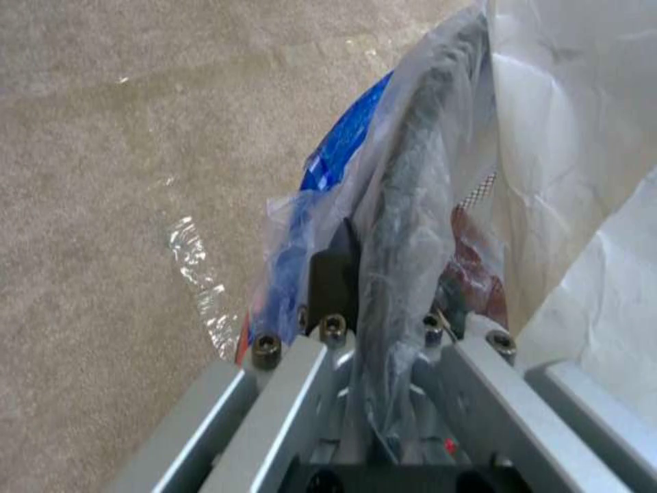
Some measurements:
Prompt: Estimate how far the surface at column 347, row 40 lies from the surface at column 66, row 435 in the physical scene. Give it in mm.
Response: 823

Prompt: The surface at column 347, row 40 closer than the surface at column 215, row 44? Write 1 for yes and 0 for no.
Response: 0

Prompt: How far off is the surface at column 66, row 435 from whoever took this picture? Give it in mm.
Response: 397

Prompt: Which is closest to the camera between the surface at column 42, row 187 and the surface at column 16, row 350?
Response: surface at column 16, row 350

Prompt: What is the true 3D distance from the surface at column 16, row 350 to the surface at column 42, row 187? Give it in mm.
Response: 176

